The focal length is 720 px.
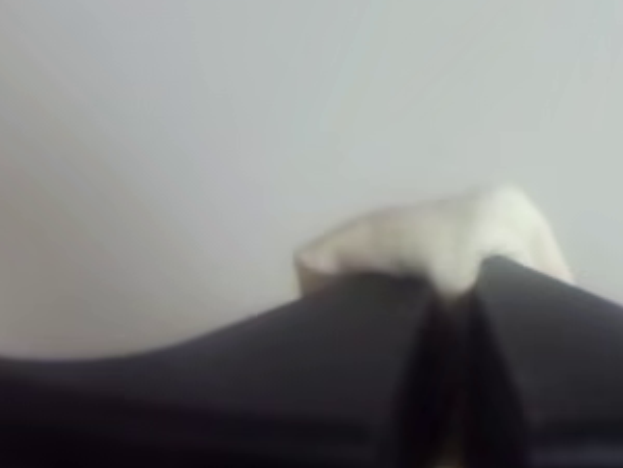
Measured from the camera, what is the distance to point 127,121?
21.14 inches

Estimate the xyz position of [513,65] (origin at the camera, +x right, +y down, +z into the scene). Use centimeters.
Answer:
(12.9, -10.6, 43.3)

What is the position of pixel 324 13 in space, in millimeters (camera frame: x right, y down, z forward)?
(7, -148, 467)

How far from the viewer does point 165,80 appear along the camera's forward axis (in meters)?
0.519

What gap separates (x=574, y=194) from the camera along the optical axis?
0.439 metres

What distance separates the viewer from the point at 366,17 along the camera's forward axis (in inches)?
18.04

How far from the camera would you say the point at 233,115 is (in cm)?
50.5

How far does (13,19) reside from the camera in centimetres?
56.1

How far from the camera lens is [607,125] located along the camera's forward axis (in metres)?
0.423

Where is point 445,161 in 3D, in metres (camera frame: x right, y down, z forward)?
(0.088, -0.047, 0.462)

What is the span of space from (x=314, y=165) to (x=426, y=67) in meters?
0.103

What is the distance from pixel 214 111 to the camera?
1.671 ft

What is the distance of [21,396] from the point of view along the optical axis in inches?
1.75
